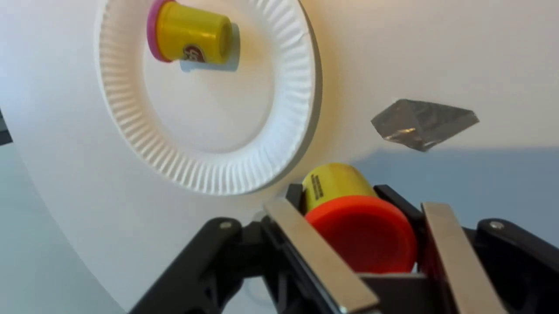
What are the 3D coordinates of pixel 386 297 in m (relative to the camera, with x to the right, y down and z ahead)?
(0.023, 0.031, 0.072)

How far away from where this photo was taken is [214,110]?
12.21 inches

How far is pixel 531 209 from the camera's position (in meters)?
0.248

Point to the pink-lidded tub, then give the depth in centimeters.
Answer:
(192, 32), 24.7 centimeters

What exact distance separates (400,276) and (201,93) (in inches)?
10.30

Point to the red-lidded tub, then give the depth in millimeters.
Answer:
[362,235], 123 millimeters

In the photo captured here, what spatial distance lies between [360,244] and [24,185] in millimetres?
522

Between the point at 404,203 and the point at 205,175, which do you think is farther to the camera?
the point at 205,175

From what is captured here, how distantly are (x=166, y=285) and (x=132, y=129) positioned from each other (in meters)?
0.286

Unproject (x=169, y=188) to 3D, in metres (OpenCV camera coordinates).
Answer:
(-0.129, 0.035, 0.369)

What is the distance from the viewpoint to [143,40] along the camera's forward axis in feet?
1.013

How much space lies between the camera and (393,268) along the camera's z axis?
12.8cm

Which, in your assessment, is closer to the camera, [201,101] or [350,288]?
[350,288]

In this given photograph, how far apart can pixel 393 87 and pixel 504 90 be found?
0.075m

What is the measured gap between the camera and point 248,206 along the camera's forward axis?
0.340 metres

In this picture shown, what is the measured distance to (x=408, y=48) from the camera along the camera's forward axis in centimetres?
23.9

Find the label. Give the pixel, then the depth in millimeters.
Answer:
(193,53), 258 millimeters

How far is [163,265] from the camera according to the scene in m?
0.421

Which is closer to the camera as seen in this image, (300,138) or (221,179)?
(300,138)

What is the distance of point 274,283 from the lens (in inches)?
4.45
